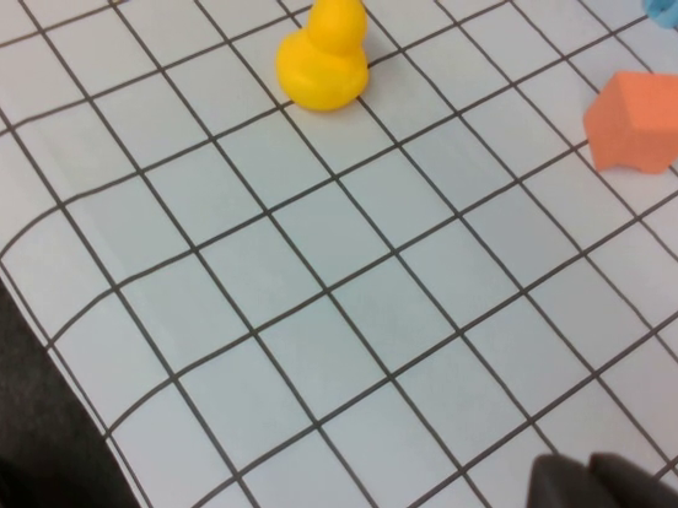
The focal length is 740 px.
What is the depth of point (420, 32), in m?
0.41
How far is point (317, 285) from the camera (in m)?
0.34
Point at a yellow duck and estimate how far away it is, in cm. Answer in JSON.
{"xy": [324, 59], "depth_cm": 35.8}
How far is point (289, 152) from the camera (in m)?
0.36
